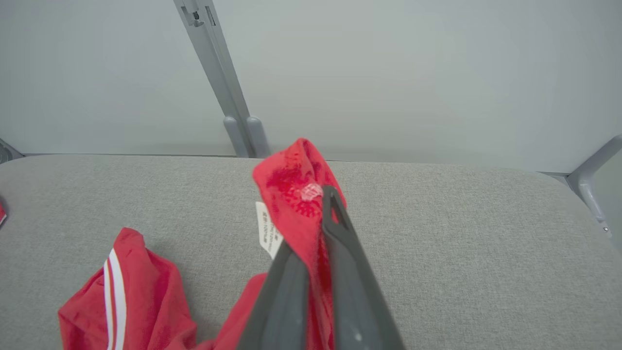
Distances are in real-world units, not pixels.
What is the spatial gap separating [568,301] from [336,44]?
0.511m

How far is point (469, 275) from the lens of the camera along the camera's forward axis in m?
0.257

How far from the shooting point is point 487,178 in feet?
1.154

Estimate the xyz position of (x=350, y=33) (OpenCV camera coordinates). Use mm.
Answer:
(78, -270, 458)

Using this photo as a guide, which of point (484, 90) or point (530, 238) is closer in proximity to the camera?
point (530, 238)

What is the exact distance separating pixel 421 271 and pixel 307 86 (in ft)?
1.467

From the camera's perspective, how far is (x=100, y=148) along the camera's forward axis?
2.777 feet

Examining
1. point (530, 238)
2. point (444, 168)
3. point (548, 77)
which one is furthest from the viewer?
point (548, 77)

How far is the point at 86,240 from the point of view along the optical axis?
0.299 metres

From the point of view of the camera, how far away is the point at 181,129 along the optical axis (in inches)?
28.31

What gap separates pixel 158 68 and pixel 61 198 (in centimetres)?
36.3

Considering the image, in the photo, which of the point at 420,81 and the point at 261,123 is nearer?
the point at 420,81

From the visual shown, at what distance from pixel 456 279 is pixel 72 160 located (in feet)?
2.060

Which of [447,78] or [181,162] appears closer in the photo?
[181,162]

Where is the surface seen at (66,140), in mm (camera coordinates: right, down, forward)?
(-888, -118, 834)

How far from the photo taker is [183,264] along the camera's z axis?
0.273 metres

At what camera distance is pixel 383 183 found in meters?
0.348

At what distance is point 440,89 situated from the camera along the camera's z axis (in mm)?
526

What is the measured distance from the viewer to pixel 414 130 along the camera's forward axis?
61.9 centimetres

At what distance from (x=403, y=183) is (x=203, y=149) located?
26.11 inches

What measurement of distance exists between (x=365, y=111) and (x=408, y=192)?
1.032 ft

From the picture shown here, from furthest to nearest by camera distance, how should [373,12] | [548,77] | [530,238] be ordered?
1. [548,77]
2. [373,12]
3. [530,238]

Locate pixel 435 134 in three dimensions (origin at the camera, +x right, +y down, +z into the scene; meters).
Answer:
(0.327, -0.101, 0.621)
